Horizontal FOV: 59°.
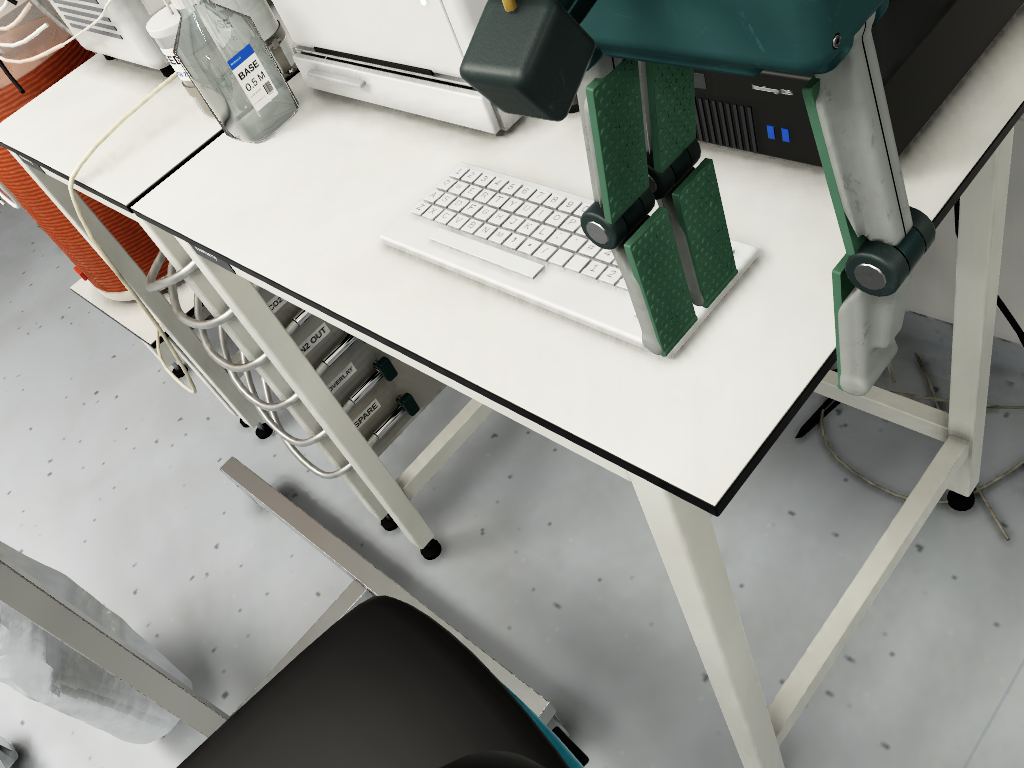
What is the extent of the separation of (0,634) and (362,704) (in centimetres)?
76.6

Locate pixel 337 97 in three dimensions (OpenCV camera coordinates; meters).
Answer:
(-0.239, -0.393, 1.232)

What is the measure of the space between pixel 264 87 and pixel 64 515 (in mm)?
1506

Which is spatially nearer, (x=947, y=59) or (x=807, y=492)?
(x=947, y=59)

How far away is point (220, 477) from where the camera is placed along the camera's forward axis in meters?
2.155

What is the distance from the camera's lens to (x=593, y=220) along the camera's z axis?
1.210 feet

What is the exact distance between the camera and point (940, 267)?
61.69 inches

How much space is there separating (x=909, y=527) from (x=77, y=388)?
7.351 ft

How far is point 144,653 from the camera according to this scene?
5.120ft

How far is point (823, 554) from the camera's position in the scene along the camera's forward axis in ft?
5.076

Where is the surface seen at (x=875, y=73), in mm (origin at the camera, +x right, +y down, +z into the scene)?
(110, -94, 271)

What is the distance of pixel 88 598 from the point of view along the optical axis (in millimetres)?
1477

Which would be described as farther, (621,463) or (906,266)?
(621,463)

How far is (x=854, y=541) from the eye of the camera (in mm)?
1544

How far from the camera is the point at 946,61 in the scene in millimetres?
792

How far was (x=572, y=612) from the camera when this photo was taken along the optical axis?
64.09 inches

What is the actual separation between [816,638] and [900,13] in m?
0.828

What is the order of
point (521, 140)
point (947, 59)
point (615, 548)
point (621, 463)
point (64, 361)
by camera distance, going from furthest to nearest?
1. point (64, 361)
2. point (615, 548)
3. point (521, 140)
4. point (947, 59)
5. point (621, 463)

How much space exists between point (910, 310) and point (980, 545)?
0.460 meters

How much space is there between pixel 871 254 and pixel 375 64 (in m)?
0.935

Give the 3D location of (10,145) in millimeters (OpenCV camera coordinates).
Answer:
(-838, -398, 1501)

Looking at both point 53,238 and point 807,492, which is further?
point 53,238

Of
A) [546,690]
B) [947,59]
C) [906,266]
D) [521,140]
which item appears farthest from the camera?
[546,690]
